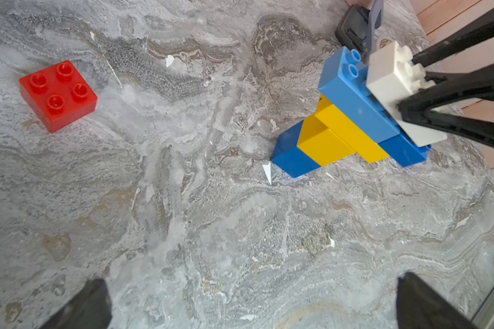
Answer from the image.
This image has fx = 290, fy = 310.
- From the tips of the fingers, how far forward along the approach axis is the red lego brick located at x=57, y=93? Answer in inches. Number only.
= 4.3
- what in-plane offset gets the end effector aligned with the red lego brick located at x=57, y=93 in the wrist cam view
Answer in inches. Number only. Count right and down as positive.
= -4.9, -0.8
- What distance along the pointing axis separates the jaws from the yellow block located at x=331, y=117? Answer in inches. Number only.
= 4.9
- Is the yellow block located at x=331, y=117 on the left or right of the gripper as seen in the photo?
= right
